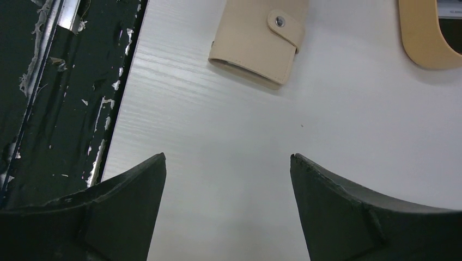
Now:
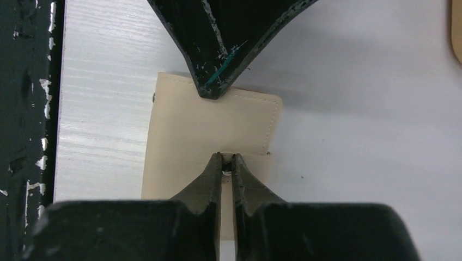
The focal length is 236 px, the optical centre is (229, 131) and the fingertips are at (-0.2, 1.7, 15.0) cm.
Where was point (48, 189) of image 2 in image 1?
[116, 105]
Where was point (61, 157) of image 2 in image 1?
[130, 83]
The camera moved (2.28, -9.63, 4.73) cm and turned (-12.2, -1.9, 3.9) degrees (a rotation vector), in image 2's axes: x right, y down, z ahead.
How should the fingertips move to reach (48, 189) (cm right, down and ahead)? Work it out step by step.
Same point in image 1: (116, 105)
Lens distortion: small
Corrected for the turn = (116, 105) rotated by (12.2, 1.9, -3.9) degrees = (118, 61)
Shift in y = 61 - 189 = -128 px
Pixels from centre = 61 - 131 = -70 px
Depth = (focal length × move down - pixels from centre × move ahead) / shift = (236 × (-9.63) - (-70) × 4.73) / (-128) = (-2272.68 - (-331.1)) / (-128) = -1941.58 / (-128) = 15.2 cm
Right of the camera ≈ -11.8 cm
Down from the camera ≈ 3.8 cm
From the fingertips = (right, down, depth) - fingertips = (-11.8, 3.8, 15.2) - (-0.2, 1.7, 15.0) = (-11.6, 2.1, 0.2) cm
Between the fingers? no
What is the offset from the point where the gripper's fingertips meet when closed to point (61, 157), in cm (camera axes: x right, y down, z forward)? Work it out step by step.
Same point in image 1: (130, 83)
Lens distortion: small
Corrected for the turn = (130, 83) rotated by (12.2, 1.9, -3.9) degrees = (128, 36)
Shift in y = 36 - 157 = -121 px
Pixels from centre = 36 - 131 = -95 px
Depth = (focal length × move down - pixels from centre × move ahead) / shift = (236 × (-9.63) - (-95) × 4.73) / (-121) = (-2272.68 - (-449.35)) / (-121) = -1823.33 / (-121) = 15.1 cm
Right of the camera = (x - centre x) × depth / focal length = (61 - 229) × 15.1 / 236 = -10.7 cm
Down from the camera = (y - centre y) × depth / focal length = (157 - 131) × 15.1 / 236 = 1.7 cm
From the fingertips = (right, down, depth) - fingertips = (-10.7, 1.7, 15.1) - (-0.2, 1.7, 15.0) = (-10.5, 0.0, 0.1) cm
Between the fingers? no
